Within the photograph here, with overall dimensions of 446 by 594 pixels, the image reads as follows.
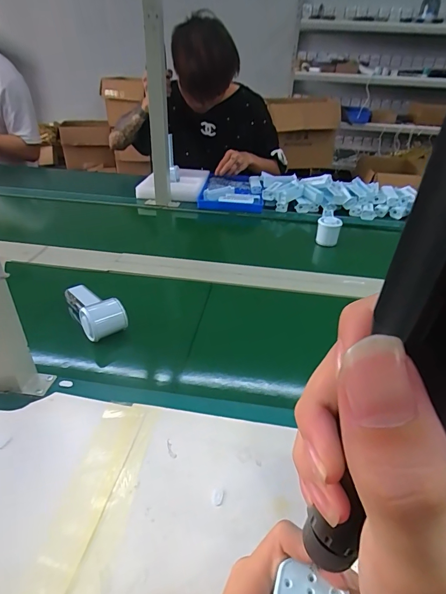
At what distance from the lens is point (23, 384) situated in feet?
1.631

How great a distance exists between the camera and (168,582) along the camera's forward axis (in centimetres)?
32.9

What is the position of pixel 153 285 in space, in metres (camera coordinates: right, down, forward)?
(-0.136, -0.022, 0.726)

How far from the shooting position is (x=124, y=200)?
104.4 centimetres

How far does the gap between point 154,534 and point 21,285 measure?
0.531 meters

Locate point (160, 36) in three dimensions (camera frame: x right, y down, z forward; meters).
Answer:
(-0.133, -0.553, 0.792)

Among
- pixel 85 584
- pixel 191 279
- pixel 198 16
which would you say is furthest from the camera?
pixel 198 16

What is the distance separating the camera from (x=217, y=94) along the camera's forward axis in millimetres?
1062

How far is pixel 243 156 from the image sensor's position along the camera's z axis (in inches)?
46.32

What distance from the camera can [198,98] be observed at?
3.464 feet

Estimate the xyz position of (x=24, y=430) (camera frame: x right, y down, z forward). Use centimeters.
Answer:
(-23.8, 16.0, 44.4)

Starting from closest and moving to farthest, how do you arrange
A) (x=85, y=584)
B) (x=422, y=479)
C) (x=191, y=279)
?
(x=422, y=479) → (x=85, y=584) → (x=191, y=279)

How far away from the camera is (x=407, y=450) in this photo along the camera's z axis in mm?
70

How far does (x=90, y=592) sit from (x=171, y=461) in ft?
0.445

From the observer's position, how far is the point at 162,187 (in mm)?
1127

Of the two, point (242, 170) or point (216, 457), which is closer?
point (216, 457)

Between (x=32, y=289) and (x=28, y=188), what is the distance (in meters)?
0.473

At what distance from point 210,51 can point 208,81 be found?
0.106 meters

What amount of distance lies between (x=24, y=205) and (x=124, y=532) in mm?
997

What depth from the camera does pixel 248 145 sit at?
51.83 inches

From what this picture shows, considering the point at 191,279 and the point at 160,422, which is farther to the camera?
the point at 191,279

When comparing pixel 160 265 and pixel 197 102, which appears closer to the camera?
pixel 160 265

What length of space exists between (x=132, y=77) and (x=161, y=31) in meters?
0.219
